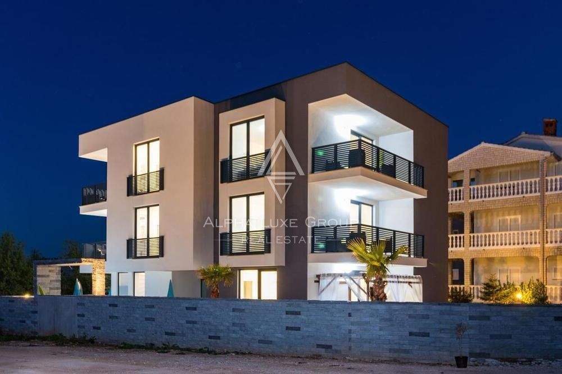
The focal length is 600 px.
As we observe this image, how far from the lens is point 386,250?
2341 centimetres

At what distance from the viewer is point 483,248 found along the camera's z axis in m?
34.5

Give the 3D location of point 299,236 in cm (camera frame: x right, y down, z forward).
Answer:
(67, 183, 2212)

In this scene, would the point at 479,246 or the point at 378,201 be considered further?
the point at 479,246

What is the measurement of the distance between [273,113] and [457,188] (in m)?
18.0

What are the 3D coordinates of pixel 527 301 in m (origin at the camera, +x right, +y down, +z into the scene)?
(11.80, 5.47, 28.72)

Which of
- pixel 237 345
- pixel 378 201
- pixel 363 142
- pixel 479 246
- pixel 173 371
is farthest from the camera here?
pixel 479 246

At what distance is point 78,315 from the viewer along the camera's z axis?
20.6 metres

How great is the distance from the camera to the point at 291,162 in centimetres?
2253

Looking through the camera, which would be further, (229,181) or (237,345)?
(229,181)

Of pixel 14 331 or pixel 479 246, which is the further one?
pixel 479 246

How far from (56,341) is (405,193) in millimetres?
14631

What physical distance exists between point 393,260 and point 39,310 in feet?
42.7

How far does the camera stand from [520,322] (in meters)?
13.3

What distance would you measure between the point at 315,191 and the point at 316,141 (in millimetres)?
1901

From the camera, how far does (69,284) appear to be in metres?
43.3

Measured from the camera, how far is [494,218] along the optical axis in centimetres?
3619

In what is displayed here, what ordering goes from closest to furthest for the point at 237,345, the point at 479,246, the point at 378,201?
1. the point at 237,345
2. the point at 378,201
3. the point at 479,246

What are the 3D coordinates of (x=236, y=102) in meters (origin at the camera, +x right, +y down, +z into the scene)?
(-1.85, -3.51, 24.88)

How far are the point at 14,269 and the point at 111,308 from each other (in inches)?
939

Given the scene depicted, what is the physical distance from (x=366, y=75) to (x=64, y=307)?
1394 cm

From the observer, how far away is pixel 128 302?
1914cm

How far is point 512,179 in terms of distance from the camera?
118 ft
